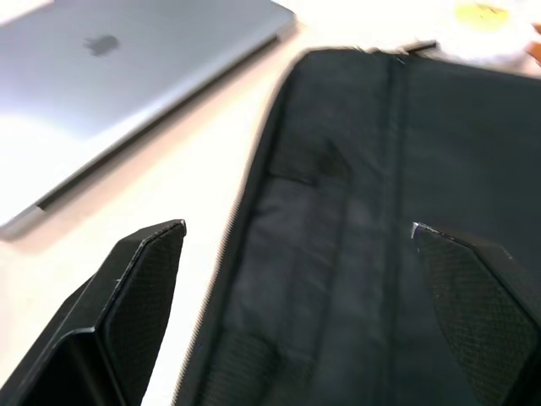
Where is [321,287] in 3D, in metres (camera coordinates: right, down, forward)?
(0.027, 0.047, 0.182)

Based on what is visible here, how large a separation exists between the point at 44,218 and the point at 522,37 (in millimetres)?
385

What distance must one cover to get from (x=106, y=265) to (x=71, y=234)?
15.8cm

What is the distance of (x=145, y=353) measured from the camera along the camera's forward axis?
0.072 m

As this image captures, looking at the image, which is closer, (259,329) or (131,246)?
(131,246)

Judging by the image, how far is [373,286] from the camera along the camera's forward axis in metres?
0.181

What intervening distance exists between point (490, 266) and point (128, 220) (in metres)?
0.195

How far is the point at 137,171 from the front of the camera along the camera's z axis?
22.7cm

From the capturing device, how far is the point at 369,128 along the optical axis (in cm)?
22.8

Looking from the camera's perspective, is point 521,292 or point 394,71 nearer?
point 521,292

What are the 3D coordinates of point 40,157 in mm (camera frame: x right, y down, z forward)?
(-160, -29, 227)

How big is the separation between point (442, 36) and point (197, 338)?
0.306m

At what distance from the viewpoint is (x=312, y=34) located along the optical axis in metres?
0.312

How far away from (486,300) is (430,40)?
12.11 inches

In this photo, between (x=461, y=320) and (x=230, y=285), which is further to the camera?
(x=230, y=285)

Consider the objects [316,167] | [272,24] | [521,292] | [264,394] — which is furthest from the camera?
[272,24]

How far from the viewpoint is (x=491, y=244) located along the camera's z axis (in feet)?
0.250

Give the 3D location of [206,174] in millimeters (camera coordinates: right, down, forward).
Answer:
(-44, -17, 226)

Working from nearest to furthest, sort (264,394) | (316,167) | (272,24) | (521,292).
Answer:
(521,292) < (264,394) < (316,167) < (272,24)

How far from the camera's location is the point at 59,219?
0.208 meters

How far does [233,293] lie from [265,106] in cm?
14.8

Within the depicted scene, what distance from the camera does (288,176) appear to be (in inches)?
8.49

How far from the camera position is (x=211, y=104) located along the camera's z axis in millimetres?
262
